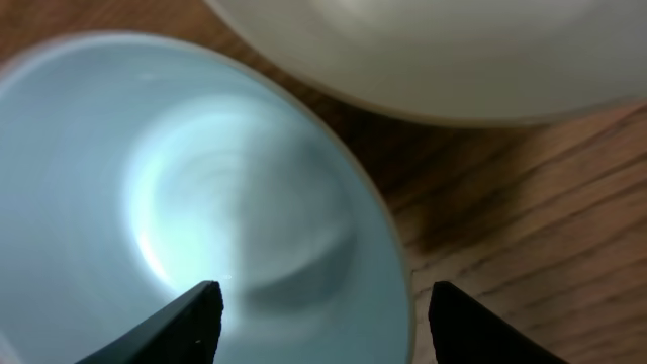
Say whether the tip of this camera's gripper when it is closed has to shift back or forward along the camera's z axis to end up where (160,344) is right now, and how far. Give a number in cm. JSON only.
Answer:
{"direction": "back", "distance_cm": 3.2}

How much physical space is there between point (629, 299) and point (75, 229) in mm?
196

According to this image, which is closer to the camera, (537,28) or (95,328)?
(537,28)

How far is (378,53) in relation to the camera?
0.101m

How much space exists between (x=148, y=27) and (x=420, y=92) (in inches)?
3.78

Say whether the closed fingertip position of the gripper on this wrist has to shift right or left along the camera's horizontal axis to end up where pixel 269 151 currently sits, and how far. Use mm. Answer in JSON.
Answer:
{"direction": "left", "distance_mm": 18}

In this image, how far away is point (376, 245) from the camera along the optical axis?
0.381ft

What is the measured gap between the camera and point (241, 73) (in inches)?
4.36

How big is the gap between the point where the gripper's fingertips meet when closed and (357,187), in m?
0.039

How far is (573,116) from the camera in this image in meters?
0.094

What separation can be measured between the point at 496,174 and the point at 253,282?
0.098m

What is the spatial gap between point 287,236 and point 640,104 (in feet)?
0.377

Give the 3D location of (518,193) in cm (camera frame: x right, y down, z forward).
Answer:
(6.3, 0.4, 10.3)

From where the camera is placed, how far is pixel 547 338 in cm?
11.3

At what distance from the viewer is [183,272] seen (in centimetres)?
13.8

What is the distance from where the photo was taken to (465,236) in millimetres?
110

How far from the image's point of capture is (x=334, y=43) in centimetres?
10.3

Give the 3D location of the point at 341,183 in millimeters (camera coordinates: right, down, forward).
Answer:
(7, 1, 114)

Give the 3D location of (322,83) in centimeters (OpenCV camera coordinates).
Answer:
(0.1, -3.2, 10.7)

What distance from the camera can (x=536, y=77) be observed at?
0.094m

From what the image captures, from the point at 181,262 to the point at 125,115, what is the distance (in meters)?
0.062

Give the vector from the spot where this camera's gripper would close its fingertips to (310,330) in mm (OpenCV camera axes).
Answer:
(-4, 24, 35)

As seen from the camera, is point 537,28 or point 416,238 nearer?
point 537,28

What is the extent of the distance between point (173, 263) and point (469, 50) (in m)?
0.136
